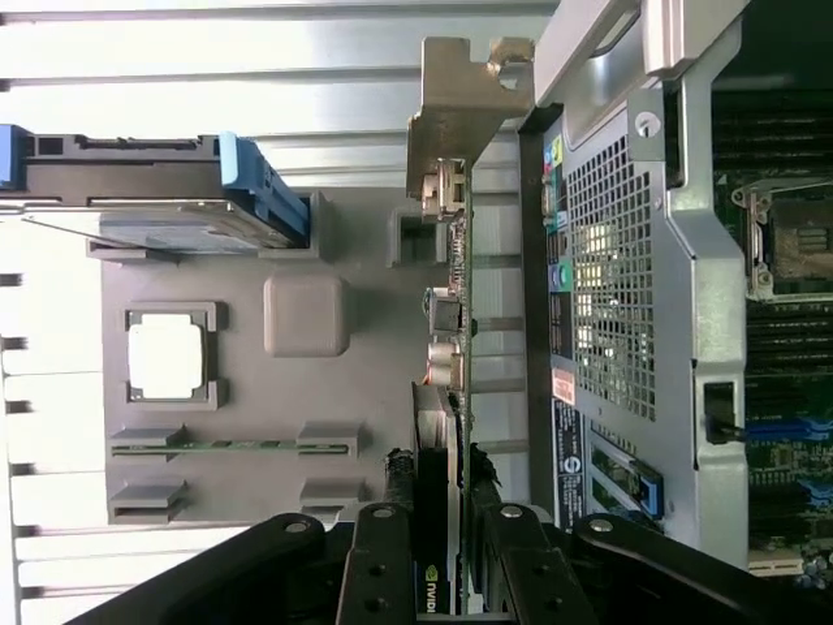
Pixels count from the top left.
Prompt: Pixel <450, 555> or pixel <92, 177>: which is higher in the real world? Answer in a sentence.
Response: It's pixel <450, 555>.

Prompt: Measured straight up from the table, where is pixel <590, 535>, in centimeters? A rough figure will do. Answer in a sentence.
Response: It's 22 centimetres up.

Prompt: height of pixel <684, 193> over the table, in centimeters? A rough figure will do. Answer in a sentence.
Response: Its height is 14 centimetres.

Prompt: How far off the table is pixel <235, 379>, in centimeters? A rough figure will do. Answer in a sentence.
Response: Its height is 0 centimetres.

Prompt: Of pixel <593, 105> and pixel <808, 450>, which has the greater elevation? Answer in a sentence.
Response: Pixel <593, 105> is higher.

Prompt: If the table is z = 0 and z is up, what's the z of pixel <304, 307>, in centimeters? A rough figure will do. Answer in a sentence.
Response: Its height is 14 centimetres.

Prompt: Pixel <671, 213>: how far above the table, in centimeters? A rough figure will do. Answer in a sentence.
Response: It's 14 centimetres up.

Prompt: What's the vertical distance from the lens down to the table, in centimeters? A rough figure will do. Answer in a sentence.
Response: It's 32 centimetres up.

